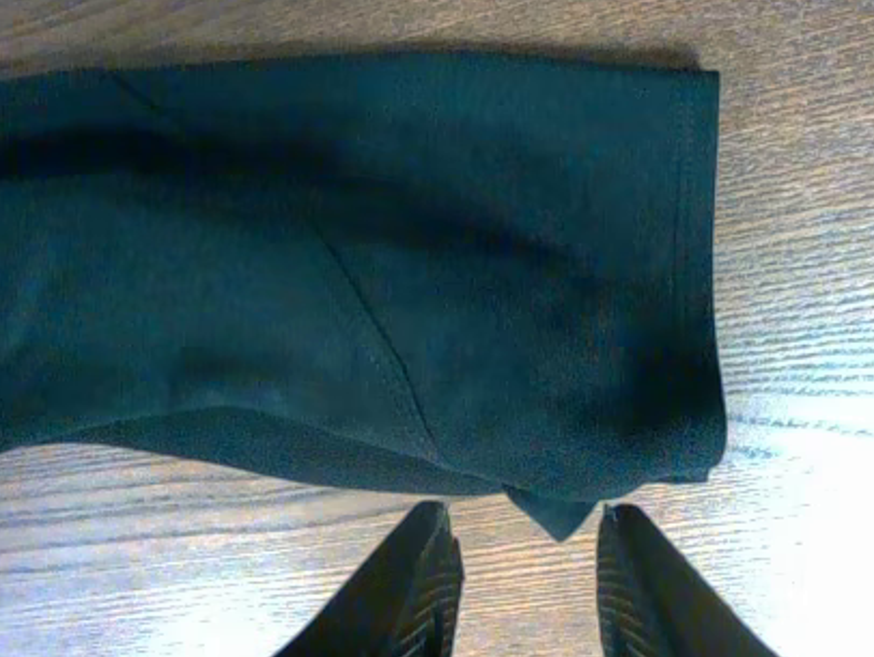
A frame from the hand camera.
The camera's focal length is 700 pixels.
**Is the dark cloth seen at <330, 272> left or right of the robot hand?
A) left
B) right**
A

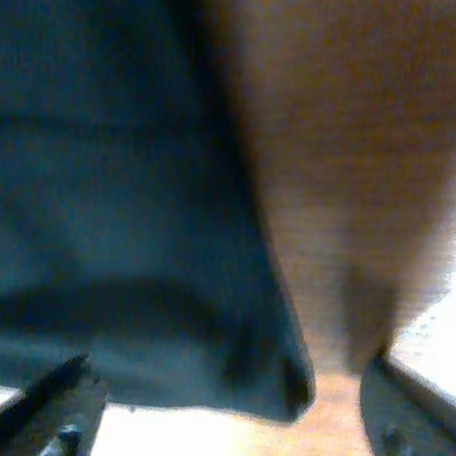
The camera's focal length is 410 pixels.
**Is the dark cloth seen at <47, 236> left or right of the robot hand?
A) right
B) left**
B

